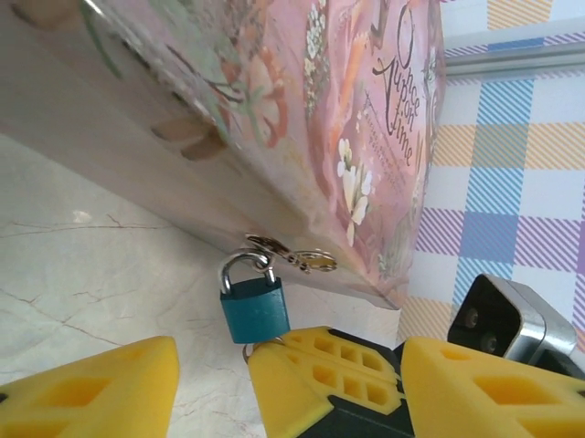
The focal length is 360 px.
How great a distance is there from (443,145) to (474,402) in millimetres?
744

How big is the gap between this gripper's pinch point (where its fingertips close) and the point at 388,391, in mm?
81

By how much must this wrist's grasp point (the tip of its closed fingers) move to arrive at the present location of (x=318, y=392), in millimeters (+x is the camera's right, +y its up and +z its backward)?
(11, -32, -46)

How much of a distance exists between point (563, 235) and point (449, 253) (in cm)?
18.1

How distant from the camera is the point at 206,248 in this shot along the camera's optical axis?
0.186 meters

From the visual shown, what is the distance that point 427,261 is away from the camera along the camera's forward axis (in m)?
0.690

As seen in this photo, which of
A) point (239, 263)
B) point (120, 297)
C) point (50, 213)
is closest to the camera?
point (50, 213)

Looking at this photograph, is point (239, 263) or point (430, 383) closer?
point (430, 383)

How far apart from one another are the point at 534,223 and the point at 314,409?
0.646 metres

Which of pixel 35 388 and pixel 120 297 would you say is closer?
pixel 35 388

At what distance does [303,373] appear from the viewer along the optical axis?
0.145m

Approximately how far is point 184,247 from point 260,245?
50 millimetres

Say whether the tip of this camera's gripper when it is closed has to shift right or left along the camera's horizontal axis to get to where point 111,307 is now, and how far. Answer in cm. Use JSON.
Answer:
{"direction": "left", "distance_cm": 7.1}

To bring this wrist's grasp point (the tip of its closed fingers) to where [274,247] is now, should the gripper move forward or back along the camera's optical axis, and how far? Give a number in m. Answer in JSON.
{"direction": "forward", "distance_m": 0.045}

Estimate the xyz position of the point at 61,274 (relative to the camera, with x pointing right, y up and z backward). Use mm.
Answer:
(-79, -19, -125)

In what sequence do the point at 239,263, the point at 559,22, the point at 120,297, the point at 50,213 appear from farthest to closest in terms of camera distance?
1. the point at 559,22
2. the point at 239,263
3. the point at 120,297
4. the point at 50,213

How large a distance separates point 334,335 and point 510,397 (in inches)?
4.30

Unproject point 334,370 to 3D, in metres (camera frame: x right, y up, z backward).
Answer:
(0.020, -0.064, -0.153)

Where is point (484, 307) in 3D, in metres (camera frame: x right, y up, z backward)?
(0.088, -0.039, -0.159)

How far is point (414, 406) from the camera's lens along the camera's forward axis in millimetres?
85

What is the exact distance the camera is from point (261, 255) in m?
0.142

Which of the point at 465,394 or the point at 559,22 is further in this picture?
the point at 559,22

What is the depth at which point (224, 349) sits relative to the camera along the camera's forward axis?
20.9cm

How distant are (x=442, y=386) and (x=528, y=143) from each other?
733 millimetres

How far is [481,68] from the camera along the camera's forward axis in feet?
2.277

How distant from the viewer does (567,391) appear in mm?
63

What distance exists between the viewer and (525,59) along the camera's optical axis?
25.87 inches
